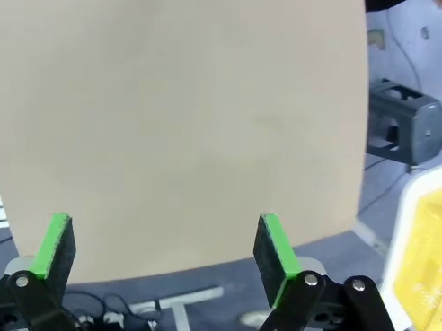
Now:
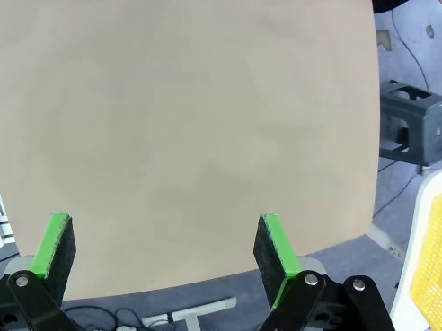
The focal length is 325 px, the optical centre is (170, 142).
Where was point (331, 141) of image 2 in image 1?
[319, 138]
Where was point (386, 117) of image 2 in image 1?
[377, 116]
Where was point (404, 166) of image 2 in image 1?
[393, 164]
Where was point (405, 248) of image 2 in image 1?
[388, 246]
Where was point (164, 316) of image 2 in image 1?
[152, 303]
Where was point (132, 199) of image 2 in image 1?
[124, 188]
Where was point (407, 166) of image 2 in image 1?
[395, 164]
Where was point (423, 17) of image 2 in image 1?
[418, 18]
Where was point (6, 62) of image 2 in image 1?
[5, 52]
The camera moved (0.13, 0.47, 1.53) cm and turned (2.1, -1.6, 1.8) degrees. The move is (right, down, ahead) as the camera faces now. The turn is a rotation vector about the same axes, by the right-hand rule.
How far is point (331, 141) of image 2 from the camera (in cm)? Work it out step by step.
Same point in image 1: (319, 138)
Lens distortion: too large to triangulate
Depth by eye ≈ 46.0 cm
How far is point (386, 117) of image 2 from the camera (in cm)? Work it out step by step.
Same point in image 1: (377, 116)
Lens distortion: too large to triangulate
Depth by eye ≈ 141.4 cm
